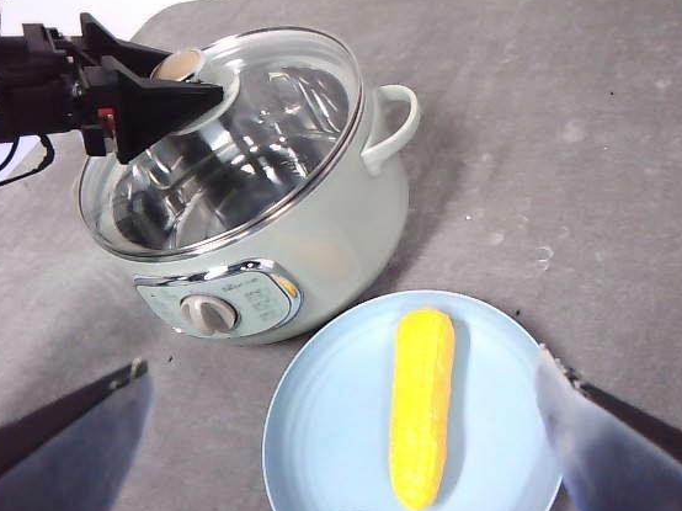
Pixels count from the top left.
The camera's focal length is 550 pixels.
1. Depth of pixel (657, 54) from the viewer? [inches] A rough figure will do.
20 inches
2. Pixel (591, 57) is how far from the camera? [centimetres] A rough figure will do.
54 centimetres
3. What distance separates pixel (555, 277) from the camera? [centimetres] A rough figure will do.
41 centimetres
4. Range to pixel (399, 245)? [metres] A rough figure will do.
0.48 metres
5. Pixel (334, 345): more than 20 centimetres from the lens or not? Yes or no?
Yes
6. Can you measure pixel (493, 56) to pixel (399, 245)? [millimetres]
260 millimetres
